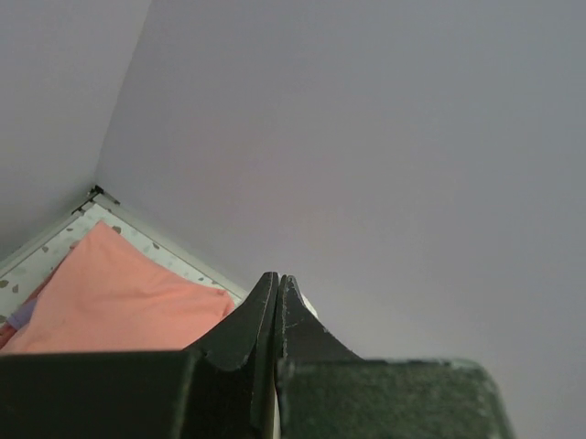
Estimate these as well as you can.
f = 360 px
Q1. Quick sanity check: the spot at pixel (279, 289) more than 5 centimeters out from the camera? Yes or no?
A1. Yes.

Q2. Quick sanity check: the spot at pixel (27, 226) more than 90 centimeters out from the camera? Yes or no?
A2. No.

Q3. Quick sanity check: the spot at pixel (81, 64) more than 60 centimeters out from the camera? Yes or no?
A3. No.

